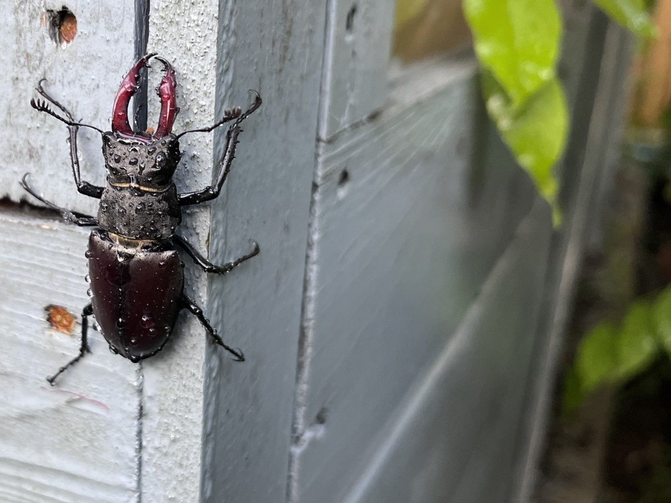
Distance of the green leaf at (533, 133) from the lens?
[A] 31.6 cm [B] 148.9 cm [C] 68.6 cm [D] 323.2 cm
A
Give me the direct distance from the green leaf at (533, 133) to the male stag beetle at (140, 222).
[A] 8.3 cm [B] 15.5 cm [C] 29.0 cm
B
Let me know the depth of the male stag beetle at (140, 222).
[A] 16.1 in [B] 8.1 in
B
